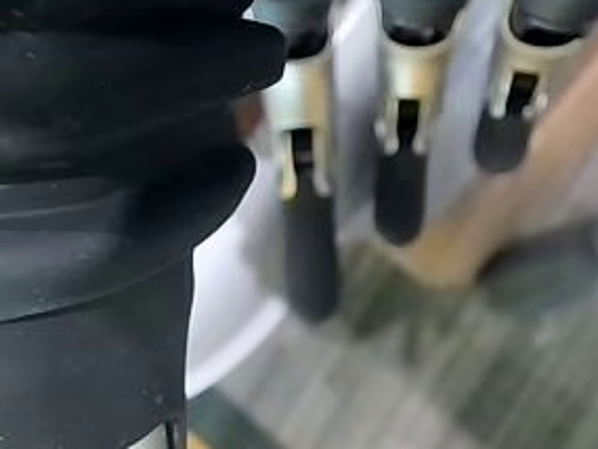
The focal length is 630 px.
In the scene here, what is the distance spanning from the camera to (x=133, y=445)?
64mm

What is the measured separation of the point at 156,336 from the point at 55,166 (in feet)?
0.07

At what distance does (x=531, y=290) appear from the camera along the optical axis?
1.855 ft

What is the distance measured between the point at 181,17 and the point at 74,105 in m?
0.01

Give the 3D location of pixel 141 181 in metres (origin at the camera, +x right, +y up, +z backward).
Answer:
(-0.013, 0.004, -0.055)

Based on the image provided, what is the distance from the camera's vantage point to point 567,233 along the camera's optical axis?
555 mm

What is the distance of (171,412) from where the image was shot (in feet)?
0.23

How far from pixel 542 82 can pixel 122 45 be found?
0.12 meters

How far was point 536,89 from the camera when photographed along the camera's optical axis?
0.473 ft

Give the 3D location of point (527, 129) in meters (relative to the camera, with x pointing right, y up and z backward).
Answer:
(0.058, 0.024, -0.158)

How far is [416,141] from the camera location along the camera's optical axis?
16.2 centimetres

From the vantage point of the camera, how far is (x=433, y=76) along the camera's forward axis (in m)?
0.15

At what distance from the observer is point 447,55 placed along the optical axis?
14.6 cm

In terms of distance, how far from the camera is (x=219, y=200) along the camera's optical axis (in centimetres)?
6.0

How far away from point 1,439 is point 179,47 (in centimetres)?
3.7

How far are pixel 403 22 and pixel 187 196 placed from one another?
0.09 meters

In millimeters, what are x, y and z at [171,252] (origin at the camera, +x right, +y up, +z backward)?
(-11, -3, -56)
